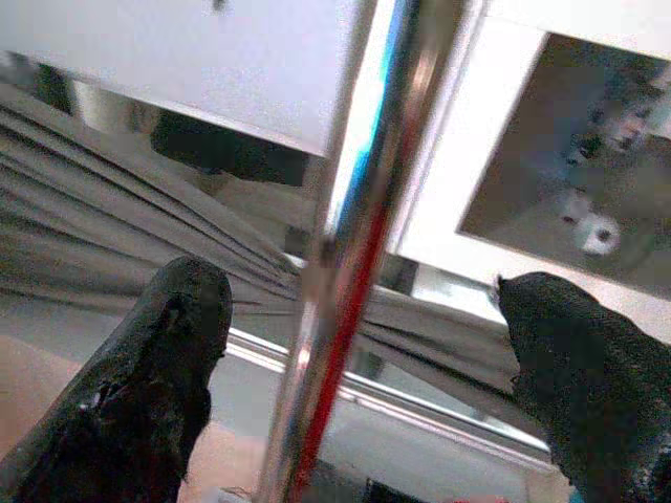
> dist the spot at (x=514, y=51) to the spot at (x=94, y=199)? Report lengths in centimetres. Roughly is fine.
~95 cm
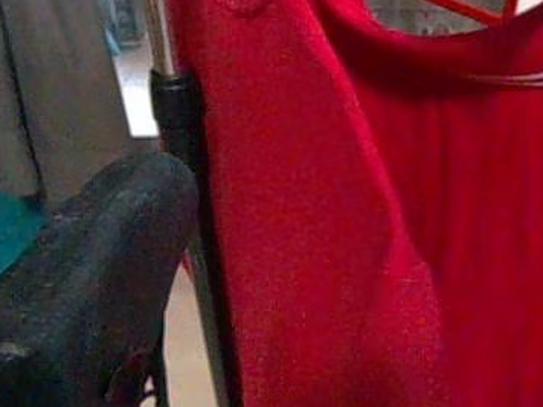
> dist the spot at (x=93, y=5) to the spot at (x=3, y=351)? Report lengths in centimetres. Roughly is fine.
~105 cm
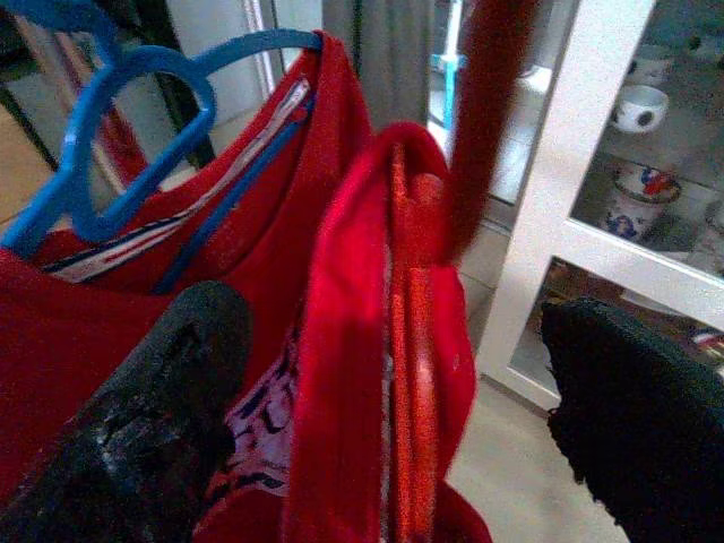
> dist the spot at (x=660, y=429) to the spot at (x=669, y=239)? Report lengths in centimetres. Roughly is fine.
~59 cm
